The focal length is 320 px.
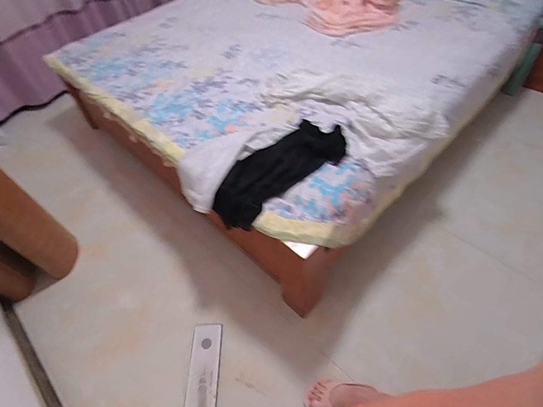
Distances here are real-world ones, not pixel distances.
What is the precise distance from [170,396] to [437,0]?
239.7 cm

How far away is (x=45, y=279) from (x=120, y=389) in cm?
61.9

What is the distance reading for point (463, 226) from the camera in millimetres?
1534

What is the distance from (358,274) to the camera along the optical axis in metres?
1.356

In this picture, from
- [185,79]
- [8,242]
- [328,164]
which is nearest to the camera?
[328,164]

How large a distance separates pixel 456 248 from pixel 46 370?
1783 mm

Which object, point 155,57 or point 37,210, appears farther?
point 155,57

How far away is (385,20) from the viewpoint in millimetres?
1813

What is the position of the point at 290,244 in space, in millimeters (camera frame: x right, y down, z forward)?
(58, 123, 984)

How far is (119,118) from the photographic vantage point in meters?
1.474

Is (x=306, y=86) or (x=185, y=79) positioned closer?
(x=306, y=86)

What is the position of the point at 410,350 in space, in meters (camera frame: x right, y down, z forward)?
(0.538, 0.571, 1.269)

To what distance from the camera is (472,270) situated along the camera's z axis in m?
1.417

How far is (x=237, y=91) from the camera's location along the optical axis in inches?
60.09

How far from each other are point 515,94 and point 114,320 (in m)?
2.521

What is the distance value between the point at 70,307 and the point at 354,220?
1.292 m

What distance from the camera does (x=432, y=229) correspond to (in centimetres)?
152.3

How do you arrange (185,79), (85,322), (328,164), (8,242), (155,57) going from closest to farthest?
(328,164) → (8,242) → (85,322) → (185,79) → (155,57)

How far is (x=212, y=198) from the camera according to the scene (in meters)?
1.121

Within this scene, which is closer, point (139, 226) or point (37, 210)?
point (37, 210)

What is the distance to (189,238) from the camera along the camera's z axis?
1.603m

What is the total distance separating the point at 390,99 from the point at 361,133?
9.62 inches

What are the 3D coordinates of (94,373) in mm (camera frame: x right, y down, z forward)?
(-701, 674, 1283)
